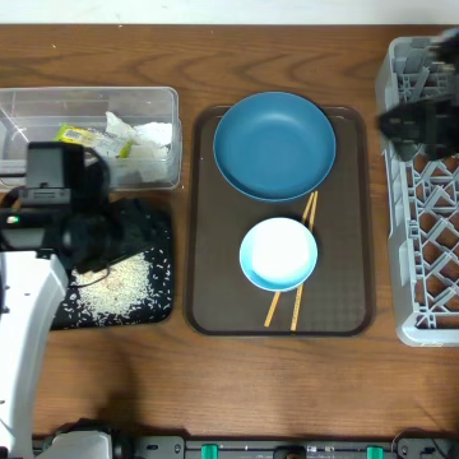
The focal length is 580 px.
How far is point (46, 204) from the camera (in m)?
0.584
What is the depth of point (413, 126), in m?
0.633
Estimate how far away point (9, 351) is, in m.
0.453
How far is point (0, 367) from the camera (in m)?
0.444
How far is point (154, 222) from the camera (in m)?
0.768
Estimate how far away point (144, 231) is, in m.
0.707
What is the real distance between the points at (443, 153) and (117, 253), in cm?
39.0
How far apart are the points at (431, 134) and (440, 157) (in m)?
0.030
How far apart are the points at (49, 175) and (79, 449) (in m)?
0.293
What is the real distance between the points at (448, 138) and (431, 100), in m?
0.045
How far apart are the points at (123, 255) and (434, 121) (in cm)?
38.4
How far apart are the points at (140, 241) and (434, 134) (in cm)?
35.1
